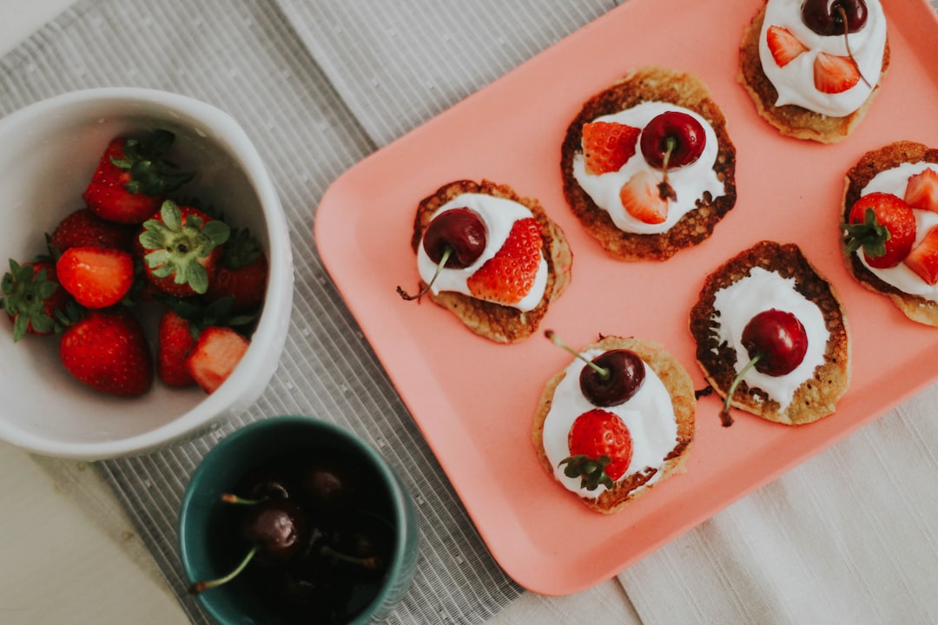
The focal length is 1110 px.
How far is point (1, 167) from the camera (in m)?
0.348
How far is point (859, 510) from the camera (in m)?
0.437
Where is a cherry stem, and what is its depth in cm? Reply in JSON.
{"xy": [847, 44], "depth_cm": 42.2}
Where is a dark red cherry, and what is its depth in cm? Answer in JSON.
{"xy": [769, 349], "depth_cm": 41.8}
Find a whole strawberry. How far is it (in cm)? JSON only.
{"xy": [133, 178], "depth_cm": 35.8}
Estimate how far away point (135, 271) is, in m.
0.370
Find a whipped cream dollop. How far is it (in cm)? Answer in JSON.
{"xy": [677, 176], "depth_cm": 43.3}
